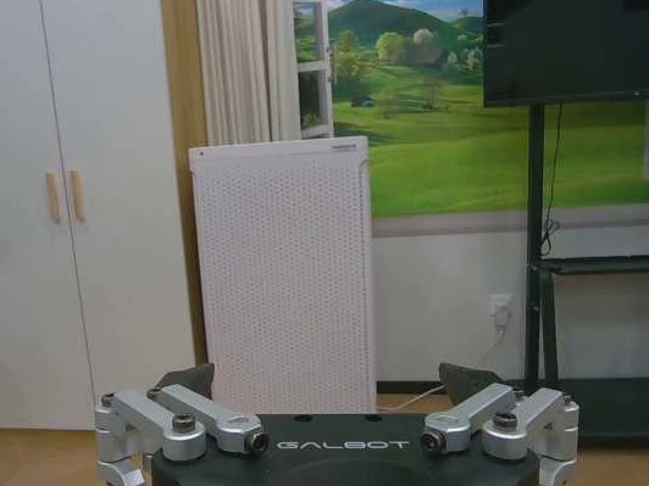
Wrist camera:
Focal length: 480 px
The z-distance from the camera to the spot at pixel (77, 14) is 1.52 metres.
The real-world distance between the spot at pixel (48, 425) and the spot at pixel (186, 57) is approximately 1.45 metres.
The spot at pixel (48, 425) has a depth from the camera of 1.73 metres.
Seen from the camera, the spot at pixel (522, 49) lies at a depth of 1.63 metres.
